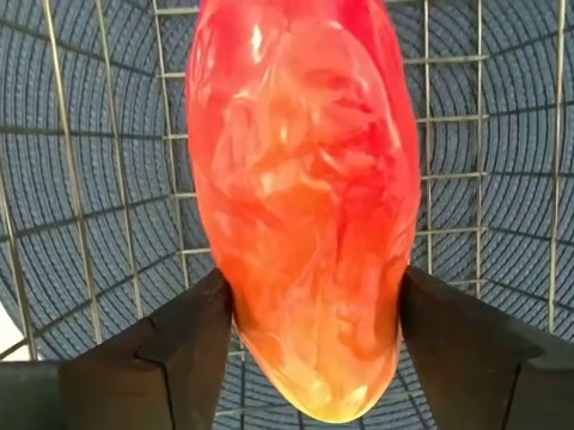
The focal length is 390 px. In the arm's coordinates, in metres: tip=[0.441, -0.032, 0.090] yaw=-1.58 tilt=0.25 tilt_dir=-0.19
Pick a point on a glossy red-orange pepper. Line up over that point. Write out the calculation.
Glossy red-orange pepper: at (304, 129)
Where the gripper would land: (313, 286)
Error right in the image ≈ -0.006 m
Error up in the image ≈ 0.040 m
Image right, in the arm's axes = (cos(yaw), sin(yaw)) = (cos(-1.58), sin(-1.58)) = (-0.009, -1.000)
Image up, in the arm's axes = (-sin(yaw), cos(yaw)) = (1.000, -0.009)
Move = error right × image right + error up × image up = -0.006 × (-0.009, -1.000) + 0.040 × (1.000, -0.009) = (0.040, 0.006) m
New position = tip + move = (0.441, -0.032) + (0.040, 0.006) = (0.481, -0.026) m
Distance to move = √(0.040² + 0.006²) = 0.040 m
Lined up to begin with (within 0.02 m)? 0.040 ≥ 0.02, so no
